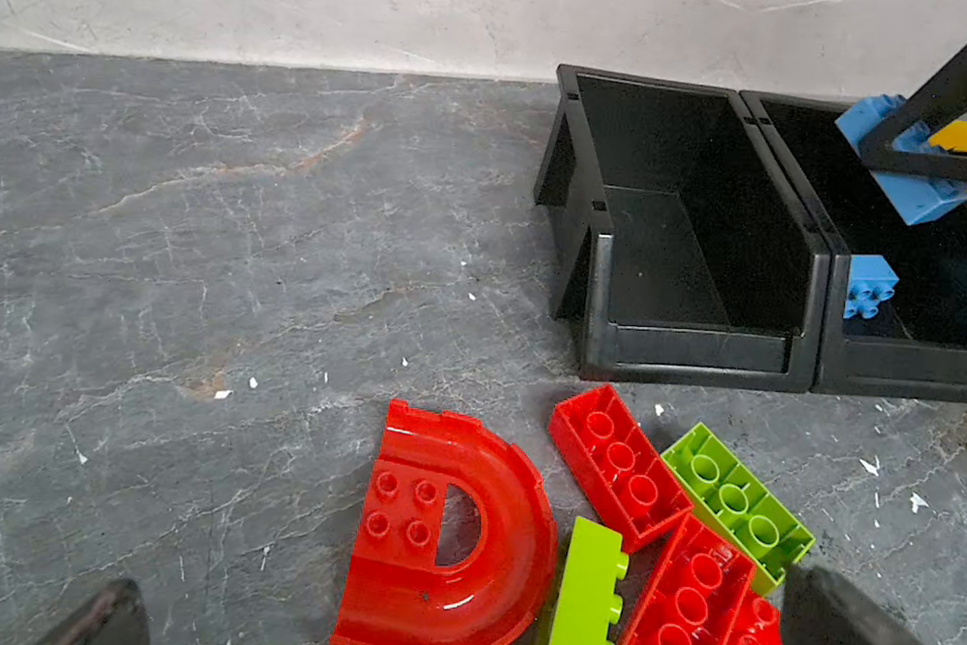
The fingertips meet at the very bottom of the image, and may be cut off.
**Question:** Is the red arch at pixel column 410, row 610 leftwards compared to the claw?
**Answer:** yes

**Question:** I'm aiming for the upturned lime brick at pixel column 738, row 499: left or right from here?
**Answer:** right

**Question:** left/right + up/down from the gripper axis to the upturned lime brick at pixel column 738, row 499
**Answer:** 12.0 cm right, then 13.3 cm down

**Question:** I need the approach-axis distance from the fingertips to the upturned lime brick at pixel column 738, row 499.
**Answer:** 15.1 cm

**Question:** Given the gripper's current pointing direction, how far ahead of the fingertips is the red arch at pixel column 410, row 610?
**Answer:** 10.1 cm

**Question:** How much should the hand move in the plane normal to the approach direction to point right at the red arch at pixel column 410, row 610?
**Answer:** 2.2 cm left, then 13.2 cm down

